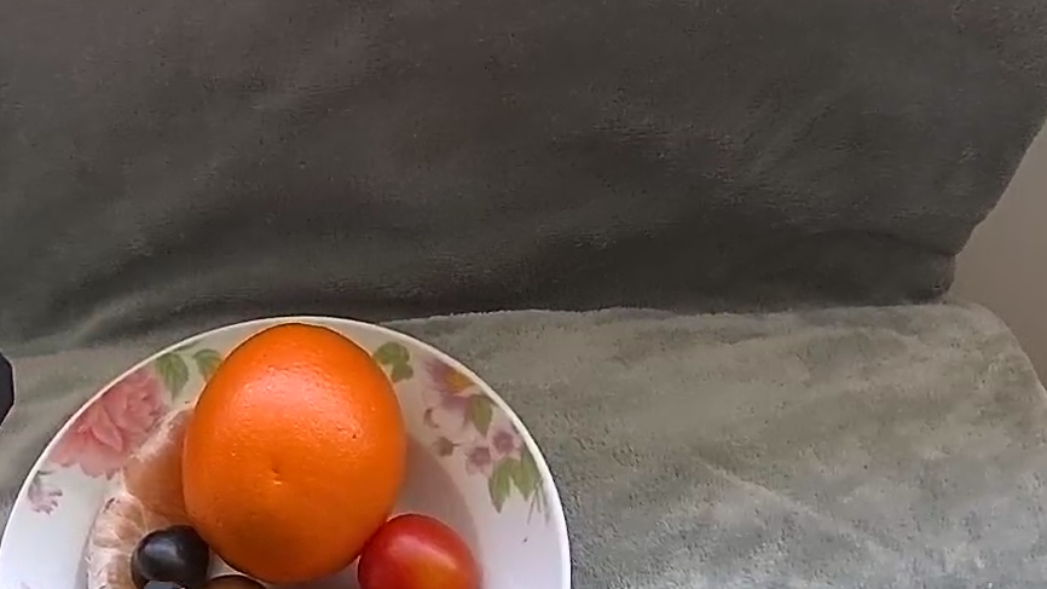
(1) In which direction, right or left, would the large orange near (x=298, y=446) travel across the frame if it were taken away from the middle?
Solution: Left
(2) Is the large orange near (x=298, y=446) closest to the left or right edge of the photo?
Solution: Left
